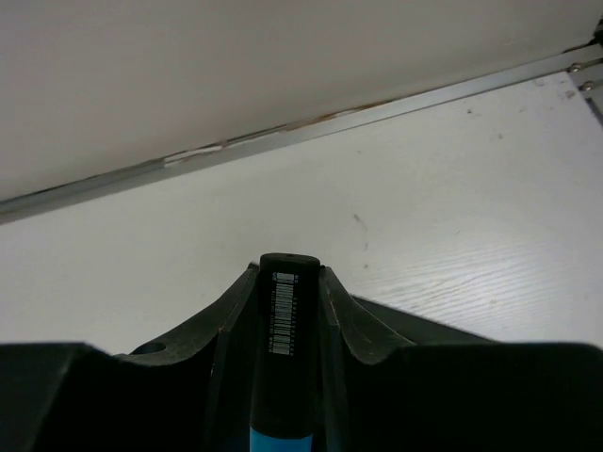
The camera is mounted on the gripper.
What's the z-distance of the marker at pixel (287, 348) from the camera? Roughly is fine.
About 0.14 m from the camera.
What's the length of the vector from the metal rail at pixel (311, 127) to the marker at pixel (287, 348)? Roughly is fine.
Somewhere around 0.36 m.
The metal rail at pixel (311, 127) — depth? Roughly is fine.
Roughly 0.46 m.
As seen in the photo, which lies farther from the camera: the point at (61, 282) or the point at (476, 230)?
The point at (61, 282) lies farther out.
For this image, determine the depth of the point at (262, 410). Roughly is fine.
Around 0.14 m.
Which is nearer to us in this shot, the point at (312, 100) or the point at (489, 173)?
The point at (489, 173) is in front.
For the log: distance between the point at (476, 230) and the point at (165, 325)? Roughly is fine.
That's roughly 0.33 m.
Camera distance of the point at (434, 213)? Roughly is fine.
Estimated at 0.37 m.
